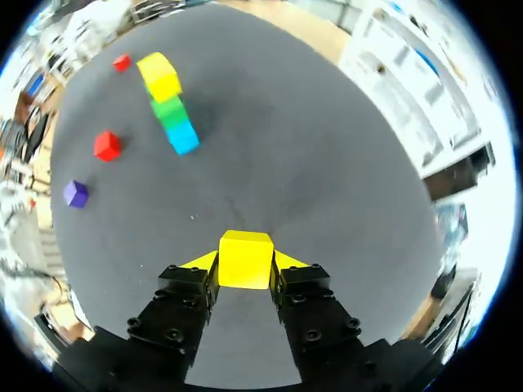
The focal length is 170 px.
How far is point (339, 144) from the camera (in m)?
0.220
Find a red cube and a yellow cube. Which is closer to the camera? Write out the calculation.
Red cube: pixel (108, 146), depth ≈ 17.1 cm
Yellow cube: pixel (246, 252), depth ≈ 9.6 cm
Depths: 9.6 < 17.1
Closer to the camera: yellow cube
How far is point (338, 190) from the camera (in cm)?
20.4
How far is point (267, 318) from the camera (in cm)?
16.2
